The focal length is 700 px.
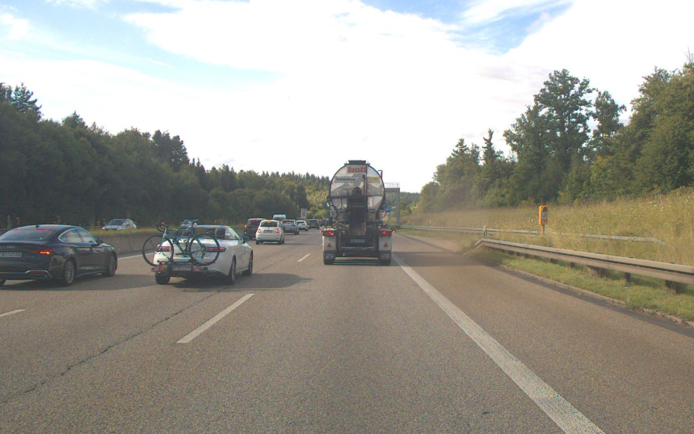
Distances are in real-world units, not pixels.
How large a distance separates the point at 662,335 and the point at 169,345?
6.47 meters

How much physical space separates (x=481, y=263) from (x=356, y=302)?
12584 millimetres

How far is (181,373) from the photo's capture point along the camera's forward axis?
706 cm

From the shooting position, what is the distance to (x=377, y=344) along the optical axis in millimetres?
8725

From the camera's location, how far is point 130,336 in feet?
31.2

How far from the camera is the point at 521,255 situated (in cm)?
2545

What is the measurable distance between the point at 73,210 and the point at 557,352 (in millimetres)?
79283

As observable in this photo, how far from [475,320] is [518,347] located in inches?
91.1

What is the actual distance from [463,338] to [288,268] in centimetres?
1380

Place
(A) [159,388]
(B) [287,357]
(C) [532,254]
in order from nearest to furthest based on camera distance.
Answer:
(A) [159,388] → (B) [287,357] → (C) [532,254]

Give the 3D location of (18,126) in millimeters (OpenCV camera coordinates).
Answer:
(-33937, -8868, 74145)

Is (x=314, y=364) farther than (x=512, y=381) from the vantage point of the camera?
Yes

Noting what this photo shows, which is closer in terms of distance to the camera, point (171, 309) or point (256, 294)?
point (171, 309)

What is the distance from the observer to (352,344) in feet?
28.5

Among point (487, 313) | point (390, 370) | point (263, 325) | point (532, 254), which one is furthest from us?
point (532, 254)

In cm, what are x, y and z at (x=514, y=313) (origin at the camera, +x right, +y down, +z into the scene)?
(283, 155, 1170)

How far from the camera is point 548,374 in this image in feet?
23.0

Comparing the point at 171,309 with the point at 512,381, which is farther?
the point at 171,309

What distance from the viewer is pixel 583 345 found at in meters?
8.66

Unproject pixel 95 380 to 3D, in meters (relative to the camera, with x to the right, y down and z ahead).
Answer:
(-2.43, 1.50, 6.88)

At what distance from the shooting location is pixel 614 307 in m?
12.7

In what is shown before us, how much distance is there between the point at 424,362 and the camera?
760 cm

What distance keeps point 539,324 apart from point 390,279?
8155 millimetres
